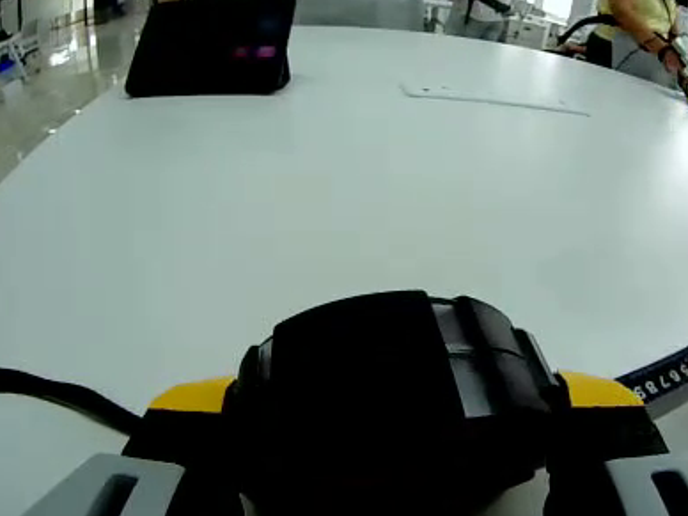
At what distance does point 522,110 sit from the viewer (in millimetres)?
449

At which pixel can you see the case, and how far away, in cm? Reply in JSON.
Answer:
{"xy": [383, 417], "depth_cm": 6.7}

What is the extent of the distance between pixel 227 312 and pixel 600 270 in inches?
9.24

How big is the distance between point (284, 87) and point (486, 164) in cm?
28.4

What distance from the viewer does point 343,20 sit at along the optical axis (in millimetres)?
1011

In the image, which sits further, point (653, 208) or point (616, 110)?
point (616, 110)

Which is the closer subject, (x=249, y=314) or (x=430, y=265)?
(x=249, y=314)

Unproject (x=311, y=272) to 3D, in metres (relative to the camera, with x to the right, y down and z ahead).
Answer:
(-0.019, 0.008, 0.213)

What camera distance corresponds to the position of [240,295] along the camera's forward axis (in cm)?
19.5

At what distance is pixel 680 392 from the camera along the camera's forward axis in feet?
0.41

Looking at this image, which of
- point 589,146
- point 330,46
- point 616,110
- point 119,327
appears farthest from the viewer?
point 330,46

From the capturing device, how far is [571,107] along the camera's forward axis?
49.4 cm

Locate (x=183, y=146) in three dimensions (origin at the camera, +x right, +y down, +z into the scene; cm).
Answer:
(-15.4, -9.8, 31.9)

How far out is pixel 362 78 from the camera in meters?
0.50

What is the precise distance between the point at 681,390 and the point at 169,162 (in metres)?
0.39

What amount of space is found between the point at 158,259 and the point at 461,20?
293.0 cm

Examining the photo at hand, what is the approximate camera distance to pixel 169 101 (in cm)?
41.4

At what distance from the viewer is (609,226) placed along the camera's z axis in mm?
251
